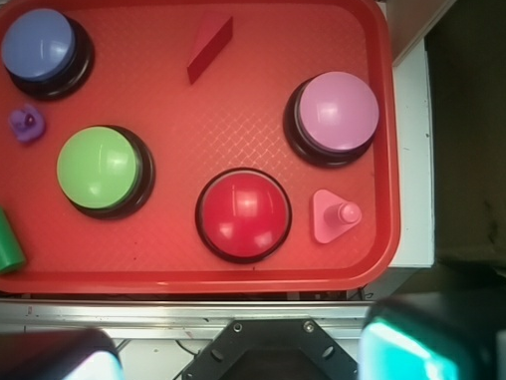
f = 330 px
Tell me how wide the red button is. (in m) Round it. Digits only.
0.08
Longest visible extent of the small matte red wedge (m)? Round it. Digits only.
0.05
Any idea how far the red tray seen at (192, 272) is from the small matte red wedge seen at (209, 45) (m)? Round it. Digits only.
0.20
